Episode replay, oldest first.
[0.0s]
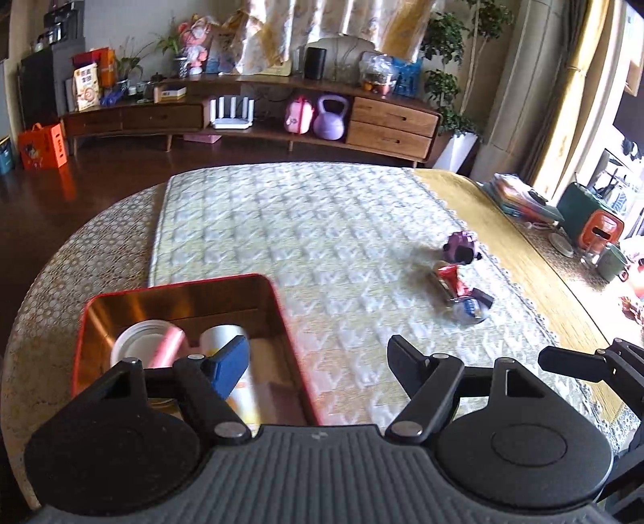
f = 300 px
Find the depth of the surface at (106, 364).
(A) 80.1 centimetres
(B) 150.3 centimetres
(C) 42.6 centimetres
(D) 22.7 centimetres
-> D
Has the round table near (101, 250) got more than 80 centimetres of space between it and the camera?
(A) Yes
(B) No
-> B
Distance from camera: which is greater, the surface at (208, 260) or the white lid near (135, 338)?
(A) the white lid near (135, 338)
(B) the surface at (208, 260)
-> B
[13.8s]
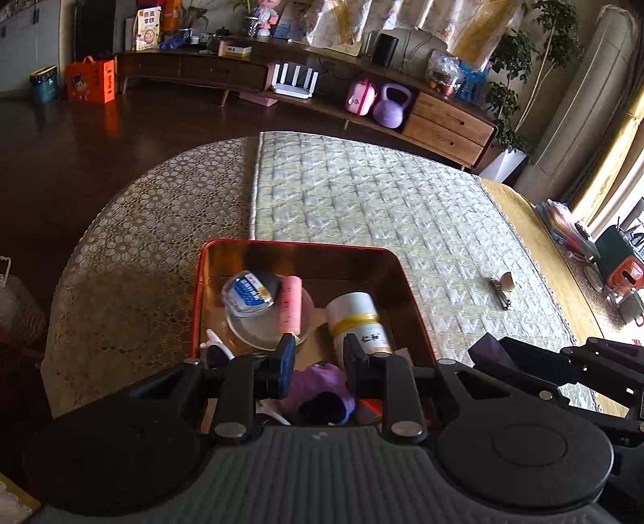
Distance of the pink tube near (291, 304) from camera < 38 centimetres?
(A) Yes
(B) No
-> A
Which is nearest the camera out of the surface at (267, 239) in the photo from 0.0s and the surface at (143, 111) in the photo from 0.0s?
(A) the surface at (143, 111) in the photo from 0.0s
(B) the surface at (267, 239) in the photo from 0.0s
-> B
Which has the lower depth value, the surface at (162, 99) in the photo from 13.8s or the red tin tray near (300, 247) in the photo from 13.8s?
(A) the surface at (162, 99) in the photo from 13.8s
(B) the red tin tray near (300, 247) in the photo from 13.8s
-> B
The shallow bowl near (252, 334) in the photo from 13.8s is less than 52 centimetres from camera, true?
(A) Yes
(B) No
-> A
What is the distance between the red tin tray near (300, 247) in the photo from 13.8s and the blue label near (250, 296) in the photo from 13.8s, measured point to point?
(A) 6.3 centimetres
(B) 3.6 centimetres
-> A
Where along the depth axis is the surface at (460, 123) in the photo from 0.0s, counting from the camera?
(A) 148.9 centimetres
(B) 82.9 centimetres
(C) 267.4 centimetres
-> A
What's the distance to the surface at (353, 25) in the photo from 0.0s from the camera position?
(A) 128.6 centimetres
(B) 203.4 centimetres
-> A
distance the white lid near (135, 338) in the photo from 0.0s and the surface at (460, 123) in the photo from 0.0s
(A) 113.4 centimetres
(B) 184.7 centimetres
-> B
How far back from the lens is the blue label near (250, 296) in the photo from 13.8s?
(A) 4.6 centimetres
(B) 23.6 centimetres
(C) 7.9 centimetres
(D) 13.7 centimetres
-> B
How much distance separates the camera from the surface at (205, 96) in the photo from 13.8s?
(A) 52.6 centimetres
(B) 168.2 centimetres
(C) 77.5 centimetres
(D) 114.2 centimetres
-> B
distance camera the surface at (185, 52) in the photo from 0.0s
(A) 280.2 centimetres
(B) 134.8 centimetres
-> B
